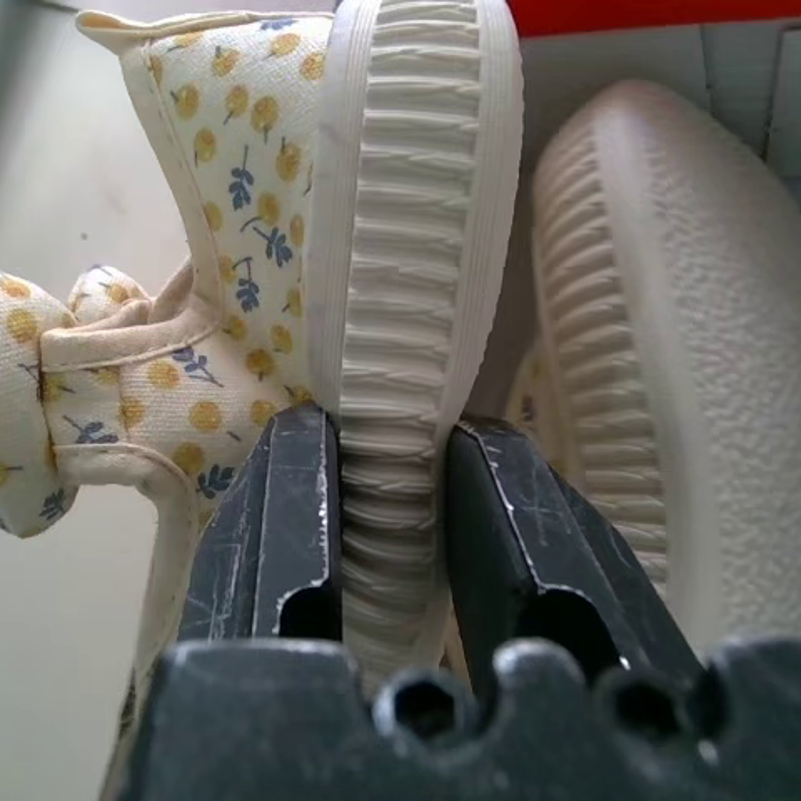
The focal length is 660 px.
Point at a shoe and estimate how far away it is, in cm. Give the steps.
Position in the image: (421, 109)
Edges: (308, 331), (483, 348)
Size in the image = √((483 - 308)² + (348 - 331)²) = 176 px
True size ≈ 2.3 cm
Depth = focal length × true size / size in the image = 660 × 2.3 / 176 = 8.6 cm
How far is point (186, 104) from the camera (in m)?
0.118
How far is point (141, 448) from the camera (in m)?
0.122
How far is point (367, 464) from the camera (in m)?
0.086
